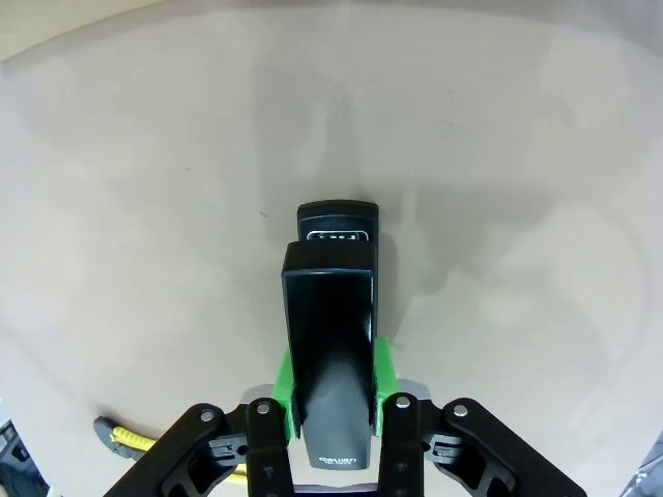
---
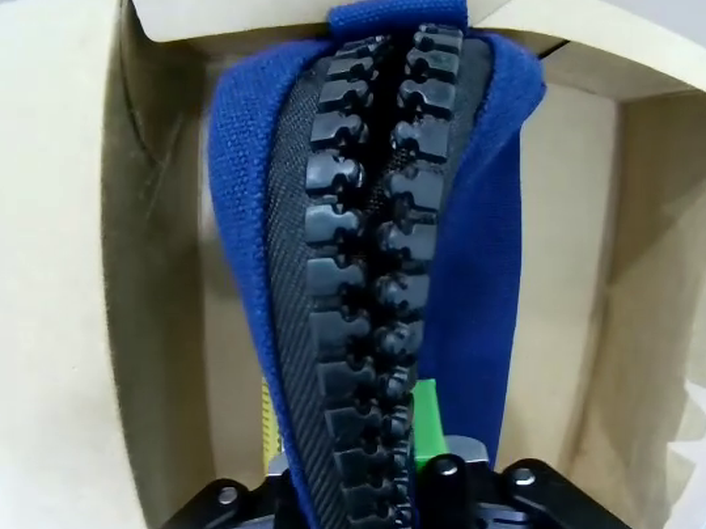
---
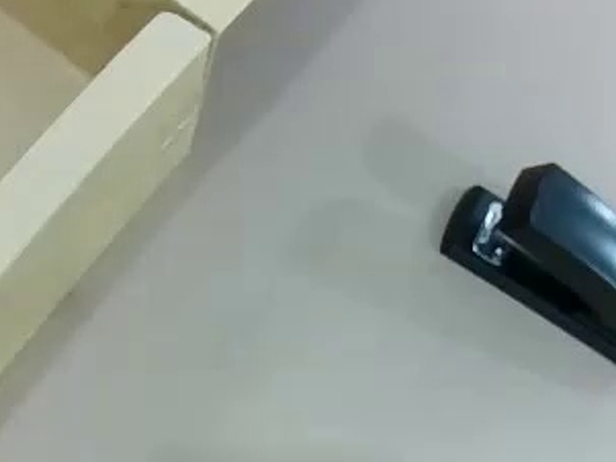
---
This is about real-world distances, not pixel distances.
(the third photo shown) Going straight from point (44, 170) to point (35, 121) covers 10 cm.
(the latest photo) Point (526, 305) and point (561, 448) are 6 cm apart.
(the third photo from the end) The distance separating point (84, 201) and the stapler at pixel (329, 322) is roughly 15 cm.
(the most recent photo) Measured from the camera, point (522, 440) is 28 cm away.
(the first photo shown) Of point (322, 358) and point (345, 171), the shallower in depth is point (322, 358).
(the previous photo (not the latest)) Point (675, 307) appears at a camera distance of 15 cm.
